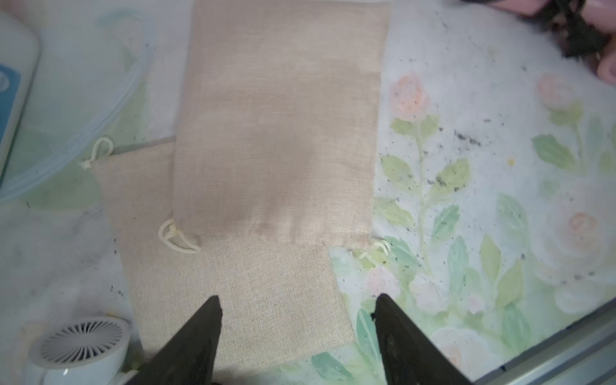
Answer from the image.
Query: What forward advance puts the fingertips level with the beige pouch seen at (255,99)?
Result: Approximately 7 inches.
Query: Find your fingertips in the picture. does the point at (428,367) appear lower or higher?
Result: Lower.
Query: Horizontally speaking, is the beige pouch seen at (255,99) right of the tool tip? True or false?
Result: false
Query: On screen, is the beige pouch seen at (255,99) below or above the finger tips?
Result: Above.
